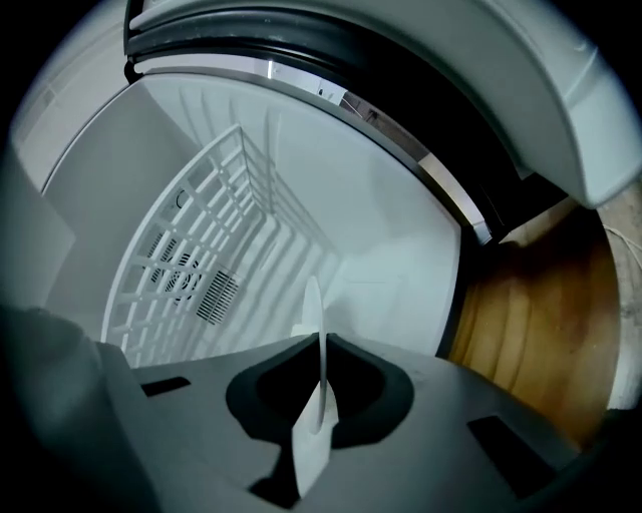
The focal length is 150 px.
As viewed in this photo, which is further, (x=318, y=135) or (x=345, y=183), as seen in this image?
(x=345, y=183)

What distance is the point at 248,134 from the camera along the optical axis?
0.406 ft

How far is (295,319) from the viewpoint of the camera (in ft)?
0.830

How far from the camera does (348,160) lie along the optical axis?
0.113m

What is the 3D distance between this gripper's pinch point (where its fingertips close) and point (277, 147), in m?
0.168

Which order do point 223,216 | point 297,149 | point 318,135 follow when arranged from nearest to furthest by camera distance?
point 318,135 < point 297,149 < point 223,216

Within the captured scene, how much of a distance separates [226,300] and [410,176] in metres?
0.301

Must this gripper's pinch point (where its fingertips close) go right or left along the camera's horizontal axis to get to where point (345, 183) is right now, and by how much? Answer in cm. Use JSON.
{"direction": "right", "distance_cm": 2.9}

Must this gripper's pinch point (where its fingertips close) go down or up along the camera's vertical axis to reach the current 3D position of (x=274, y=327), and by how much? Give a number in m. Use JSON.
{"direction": "down", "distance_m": 0.070}

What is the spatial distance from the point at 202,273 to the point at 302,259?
169mm

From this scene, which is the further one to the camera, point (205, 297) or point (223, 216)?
point (205, 297)

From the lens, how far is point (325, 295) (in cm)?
27.3

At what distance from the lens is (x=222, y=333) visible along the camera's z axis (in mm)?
219

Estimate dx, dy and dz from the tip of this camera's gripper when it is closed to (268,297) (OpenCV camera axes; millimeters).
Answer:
(-87, 17, 142)

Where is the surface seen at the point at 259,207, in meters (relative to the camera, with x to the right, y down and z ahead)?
(-0.115, -0.089, 0.256)

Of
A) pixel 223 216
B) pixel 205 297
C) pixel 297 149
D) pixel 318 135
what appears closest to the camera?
pixel 318 135

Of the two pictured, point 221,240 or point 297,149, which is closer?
point 297,149

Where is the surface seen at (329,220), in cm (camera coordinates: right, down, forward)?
(1.0, -4.9, 20.4)

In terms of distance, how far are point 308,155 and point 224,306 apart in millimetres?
259

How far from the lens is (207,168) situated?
221 mm

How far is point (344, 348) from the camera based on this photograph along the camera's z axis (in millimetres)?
79

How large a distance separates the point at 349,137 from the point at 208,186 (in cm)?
13.8

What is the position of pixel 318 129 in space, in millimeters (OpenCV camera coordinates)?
(-3, -99, 98)

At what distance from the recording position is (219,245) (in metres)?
0.211

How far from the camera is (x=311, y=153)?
12.1 cm

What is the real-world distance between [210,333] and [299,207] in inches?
10.29

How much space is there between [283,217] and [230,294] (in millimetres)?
162
